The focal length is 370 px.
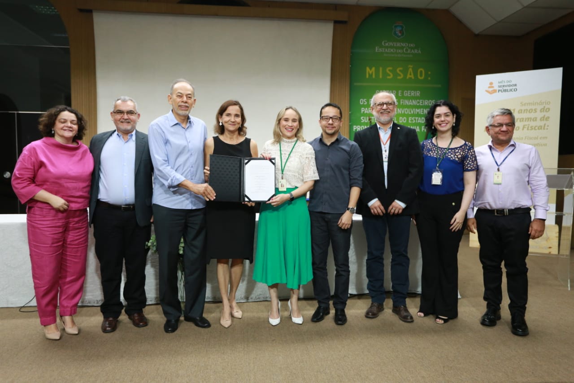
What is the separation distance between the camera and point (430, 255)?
9.37 ft

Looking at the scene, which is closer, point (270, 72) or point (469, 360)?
point (469, 360)

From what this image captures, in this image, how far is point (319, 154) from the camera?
2787mm

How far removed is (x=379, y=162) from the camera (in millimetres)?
2857

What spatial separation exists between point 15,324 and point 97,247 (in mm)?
933

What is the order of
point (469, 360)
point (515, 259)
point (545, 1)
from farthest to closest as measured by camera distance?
point (545, 1) → point (515, 259) → point (469, 360)

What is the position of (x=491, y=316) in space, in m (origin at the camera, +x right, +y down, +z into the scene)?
(1.56, 0.95, 2.80)

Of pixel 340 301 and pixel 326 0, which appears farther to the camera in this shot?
pixel 326 0

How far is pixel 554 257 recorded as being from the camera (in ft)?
16.5

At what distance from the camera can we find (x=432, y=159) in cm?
280

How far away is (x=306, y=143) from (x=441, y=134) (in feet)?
3.49

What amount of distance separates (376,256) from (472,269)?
219 cm

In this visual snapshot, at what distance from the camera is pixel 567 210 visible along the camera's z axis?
3949mm

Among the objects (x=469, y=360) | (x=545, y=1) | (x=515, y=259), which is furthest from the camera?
(x=545, y=1)

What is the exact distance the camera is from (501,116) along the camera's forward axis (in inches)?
105

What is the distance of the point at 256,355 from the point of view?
91.1 inches

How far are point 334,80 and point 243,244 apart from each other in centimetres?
445

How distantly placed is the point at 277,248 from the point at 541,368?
1.78m

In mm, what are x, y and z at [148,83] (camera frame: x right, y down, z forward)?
(-2244, -1753, 5953)

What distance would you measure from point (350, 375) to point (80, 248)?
2.01 m

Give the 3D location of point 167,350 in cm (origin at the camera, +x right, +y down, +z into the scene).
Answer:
(-77, 102, 237)

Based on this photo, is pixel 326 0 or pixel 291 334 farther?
pixel 326 0

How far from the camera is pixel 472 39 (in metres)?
6.78
